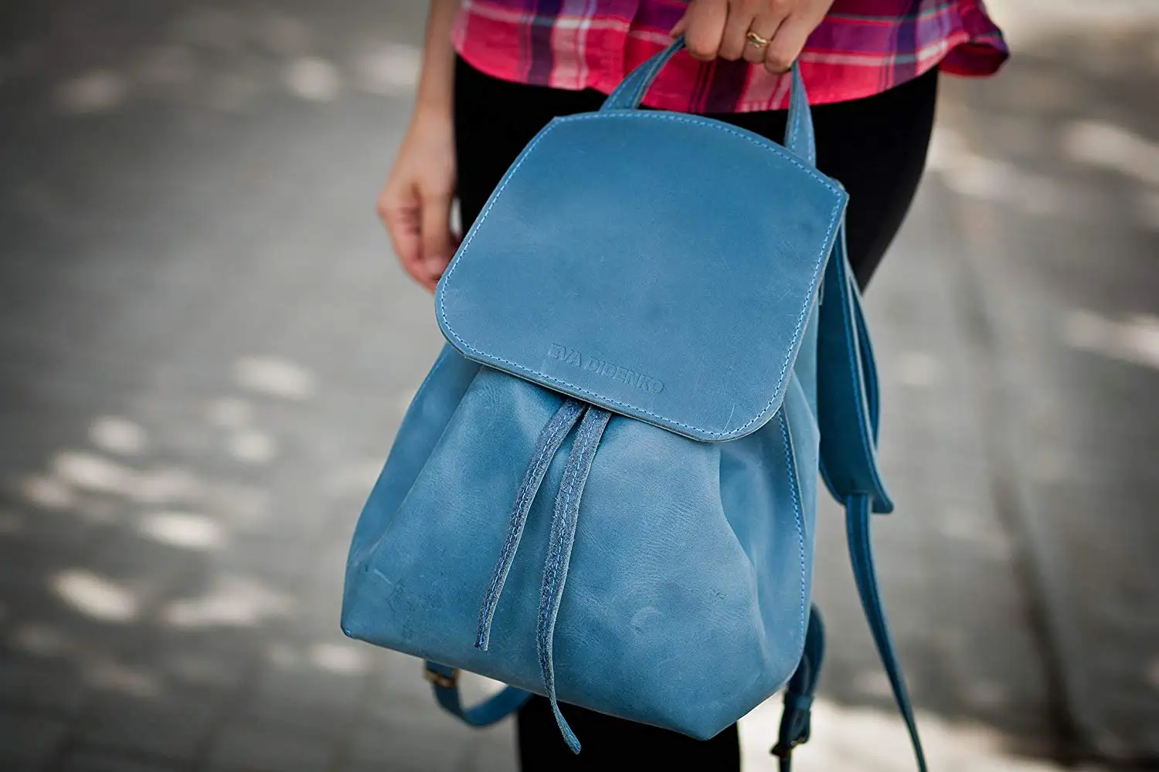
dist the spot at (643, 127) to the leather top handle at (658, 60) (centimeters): 3.4
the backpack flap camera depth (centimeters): 74.7
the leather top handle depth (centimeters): 77.7
